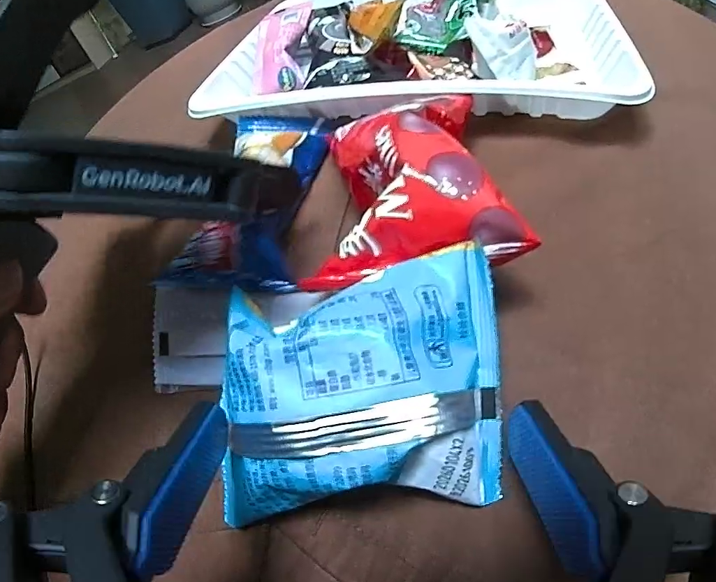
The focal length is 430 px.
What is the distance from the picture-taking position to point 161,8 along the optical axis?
5.860 ft

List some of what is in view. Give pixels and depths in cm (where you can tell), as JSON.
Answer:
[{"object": "Hippo packet", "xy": [288, 158]}, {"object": "crinkled light blue packet", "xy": [364, 360], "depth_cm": 12.2}]

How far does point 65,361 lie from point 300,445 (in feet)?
0.612

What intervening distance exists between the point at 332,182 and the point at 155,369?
0.415ft

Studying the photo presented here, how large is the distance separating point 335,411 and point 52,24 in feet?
0.470

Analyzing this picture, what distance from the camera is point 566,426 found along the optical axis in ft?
0.435

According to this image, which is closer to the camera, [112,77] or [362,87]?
[362,87]

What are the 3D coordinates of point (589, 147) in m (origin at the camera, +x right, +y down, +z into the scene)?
(0.121, -0.076, 0.194)

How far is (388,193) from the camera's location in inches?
6.00

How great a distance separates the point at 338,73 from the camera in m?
0.235

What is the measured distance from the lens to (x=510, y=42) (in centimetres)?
18.7

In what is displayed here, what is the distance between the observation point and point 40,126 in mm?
2047

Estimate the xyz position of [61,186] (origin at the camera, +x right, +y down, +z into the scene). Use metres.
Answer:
(-0.076, -0.027, 0.089)

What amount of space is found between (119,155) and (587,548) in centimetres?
13.7

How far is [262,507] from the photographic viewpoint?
5.00 inches

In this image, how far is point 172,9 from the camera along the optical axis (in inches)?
71.84

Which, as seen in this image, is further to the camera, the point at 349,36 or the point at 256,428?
the point at 349,36
